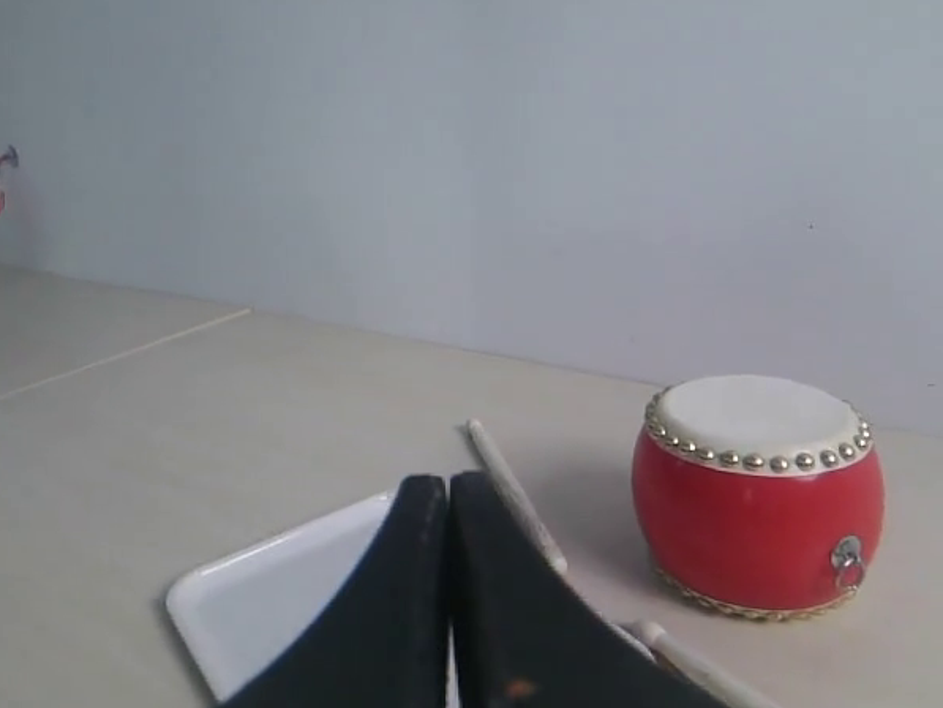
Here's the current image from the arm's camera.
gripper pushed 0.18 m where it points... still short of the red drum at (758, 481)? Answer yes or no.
yes
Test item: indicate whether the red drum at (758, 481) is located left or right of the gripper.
right
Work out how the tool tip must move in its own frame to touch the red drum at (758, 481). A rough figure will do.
0.17 m right; 0.15 m down; 0.25 m forward
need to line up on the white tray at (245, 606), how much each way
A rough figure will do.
0.12 m left; 0.27 m down
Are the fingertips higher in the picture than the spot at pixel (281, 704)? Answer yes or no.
yes
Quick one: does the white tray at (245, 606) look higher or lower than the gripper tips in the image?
lower
